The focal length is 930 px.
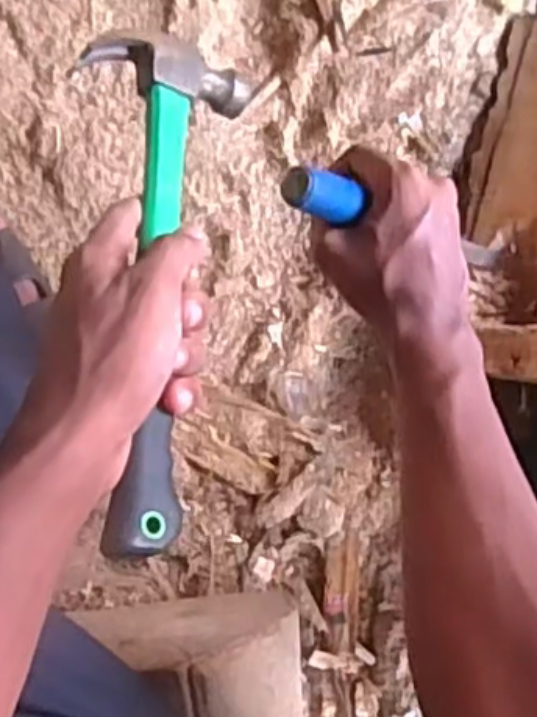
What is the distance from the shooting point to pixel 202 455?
2.267 ft

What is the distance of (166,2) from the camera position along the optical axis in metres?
0.680

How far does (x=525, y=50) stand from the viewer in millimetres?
670

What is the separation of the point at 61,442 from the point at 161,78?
0.212m

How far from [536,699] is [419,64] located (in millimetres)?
472

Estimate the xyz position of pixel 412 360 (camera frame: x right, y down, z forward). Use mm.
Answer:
(72, 1, 468)

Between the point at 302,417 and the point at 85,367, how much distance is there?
1.147 feet

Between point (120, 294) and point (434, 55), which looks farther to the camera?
point (434, 55)

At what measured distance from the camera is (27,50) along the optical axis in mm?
673

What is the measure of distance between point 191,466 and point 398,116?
298 mm

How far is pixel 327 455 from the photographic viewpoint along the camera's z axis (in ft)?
2.220

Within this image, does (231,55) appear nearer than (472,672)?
No

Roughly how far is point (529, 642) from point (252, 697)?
9.49 inches

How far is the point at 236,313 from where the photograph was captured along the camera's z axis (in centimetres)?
69.2

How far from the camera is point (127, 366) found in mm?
356

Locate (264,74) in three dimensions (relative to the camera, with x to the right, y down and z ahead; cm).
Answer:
(-0.3, -20.9, 69.0)

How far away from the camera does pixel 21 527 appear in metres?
0.338

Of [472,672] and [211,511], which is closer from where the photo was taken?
[472,672]

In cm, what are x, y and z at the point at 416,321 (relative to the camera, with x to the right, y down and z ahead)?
(7.6, -1.9, 48.0)

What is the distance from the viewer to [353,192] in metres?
0.504

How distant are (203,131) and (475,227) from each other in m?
0.209
